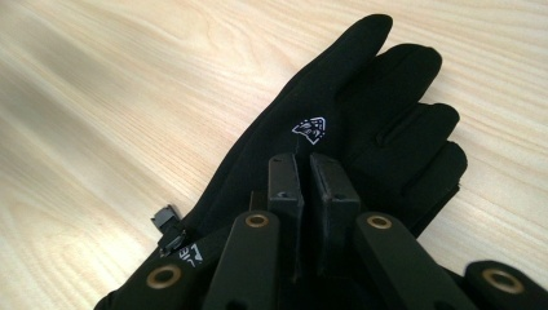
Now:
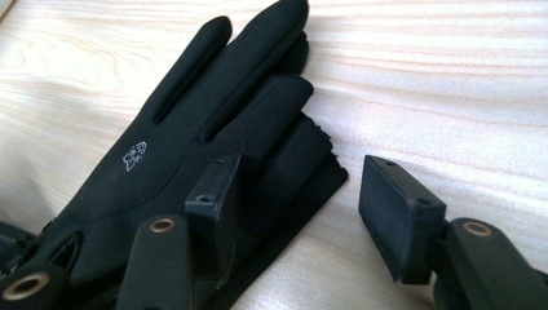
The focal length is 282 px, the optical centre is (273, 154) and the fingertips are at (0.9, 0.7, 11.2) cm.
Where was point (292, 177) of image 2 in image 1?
[399, 178]
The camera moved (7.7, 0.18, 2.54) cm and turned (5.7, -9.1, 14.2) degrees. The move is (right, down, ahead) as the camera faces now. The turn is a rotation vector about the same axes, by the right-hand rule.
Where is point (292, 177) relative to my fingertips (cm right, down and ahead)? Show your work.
In image 1: (399, 178)
Lens distortion: small
Corrected for the turn = (399, 178) rotated by (-5.7, 9.1, -14.2) degrees = (464, 169)
Parallax in x = 464 - 292 = 172 px
Pixels from centre = 464 - 273 = 191 px
Depth = (focal length × move right - pixels from centre × move ahead) / parallax = (282 × 7.7 - 191 × 2.54) / 172 = (2171.4 - 485.14) / 172 = 1686.26 / 172 = 9.8 cm
Right of the camera = (x - centre x) × depth / focal length = (292 - 273) × 9.8 / 282 = 0.7 cm
Down from the camera = (y - centre y) × depth / focal length = (177 - 154) × 9.8 / 282 = 0.8 cm
From the fingertips = (right, down, depth) - fingertips = (0.7, 0.8, 9.8) - (0.9, 0.7, 11.2) = (-0.2, 0.1, -1.4) cm
Between the fingers? yes
